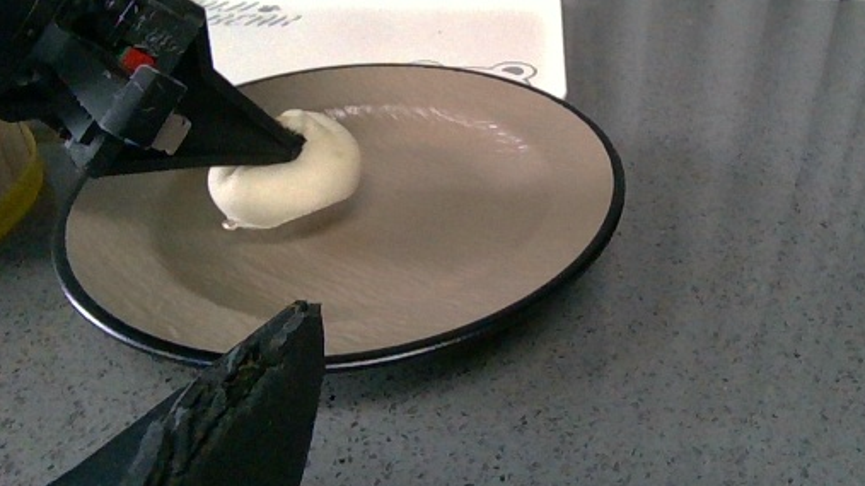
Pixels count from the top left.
**Question:** Is the plate located at 488,196 to your left, gripper-wise? Yes or no?
**Answer:** yes

**Question:** The yellow-rimmed wooden steamer basket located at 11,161 — left of the gripper or not? Yes or no?
**Answer:** yes

**Question:** Forward distance along the approach axis, fingertips to the plate located at 488,196?
**Answer:** 19.4 centimetres

**Question:** what is distance of the yellow-rimmed wooden steamer basket to the camera
**Answer:** 33.0 centimetres

